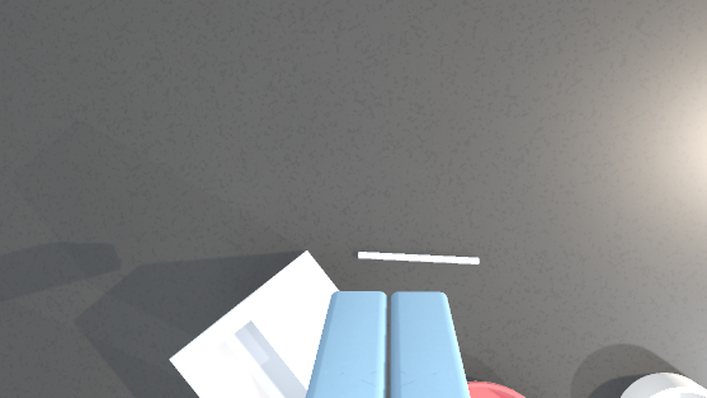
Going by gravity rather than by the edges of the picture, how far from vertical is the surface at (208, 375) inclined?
90 degrees.

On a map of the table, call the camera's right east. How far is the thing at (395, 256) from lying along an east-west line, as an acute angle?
1 degree.

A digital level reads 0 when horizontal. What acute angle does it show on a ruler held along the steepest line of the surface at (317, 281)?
90 degrees.

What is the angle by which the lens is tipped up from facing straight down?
11 degrees.

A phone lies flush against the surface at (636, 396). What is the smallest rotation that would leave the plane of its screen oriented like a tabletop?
85 degrees.

